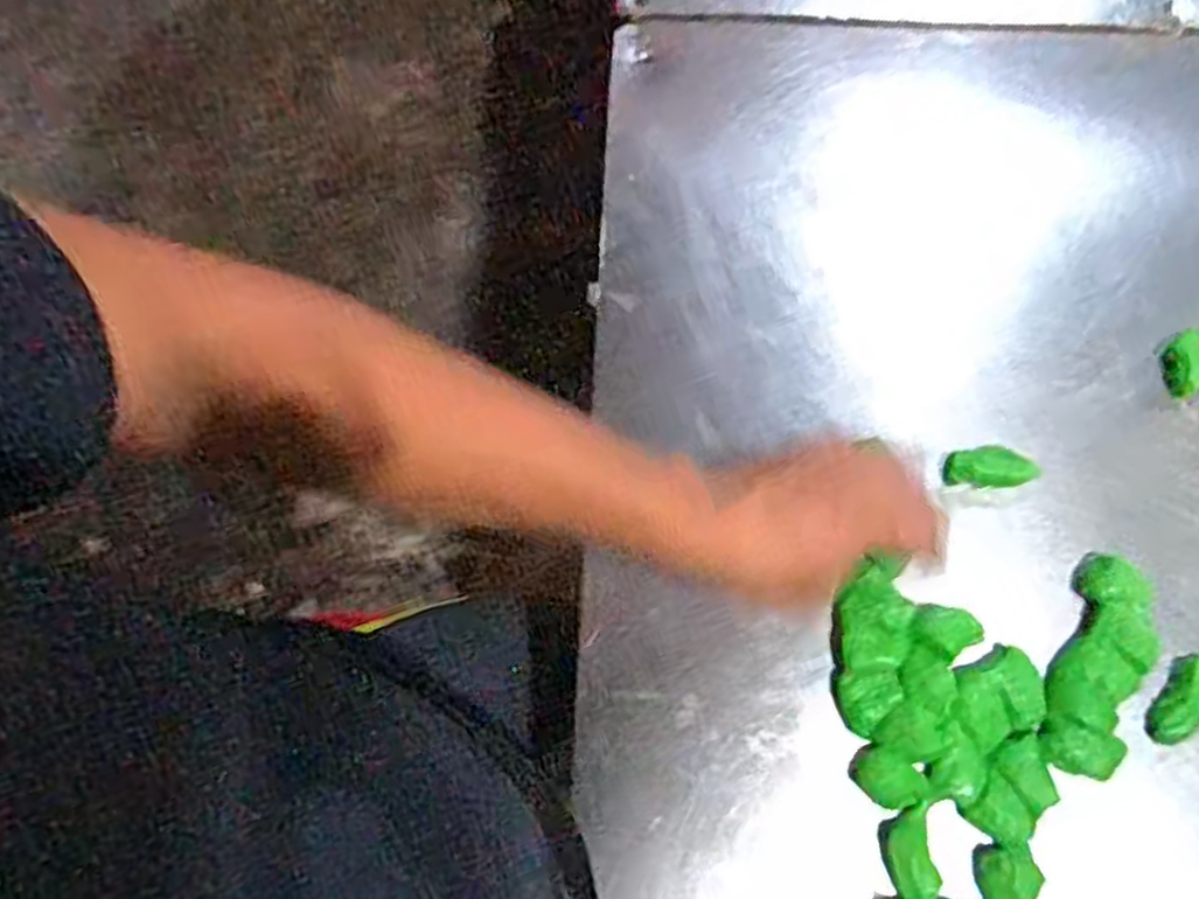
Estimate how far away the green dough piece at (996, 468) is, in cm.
55.2
